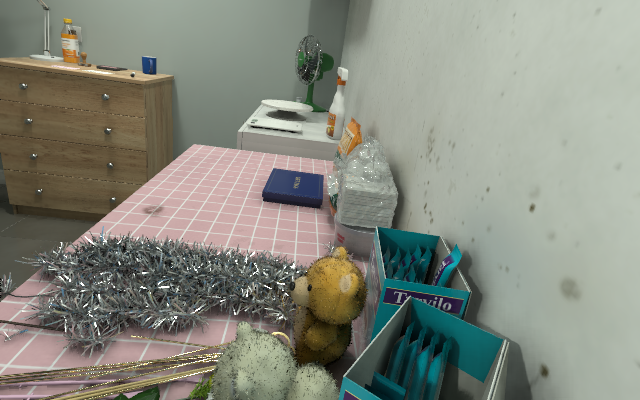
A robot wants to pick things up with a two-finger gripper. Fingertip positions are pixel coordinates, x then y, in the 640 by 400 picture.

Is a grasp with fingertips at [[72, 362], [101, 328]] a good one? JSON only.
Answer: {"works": true}

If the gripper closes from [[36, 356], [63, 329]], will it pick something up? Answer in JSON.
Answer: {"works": false, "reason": "misses"}

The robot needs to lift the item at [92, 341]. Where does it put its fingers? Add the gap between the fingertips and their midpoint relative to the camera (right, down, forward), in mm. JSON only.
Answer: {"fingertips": [[79, 360], [99, 330]], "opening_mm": 48, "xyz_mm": [-270, 169, 436]}

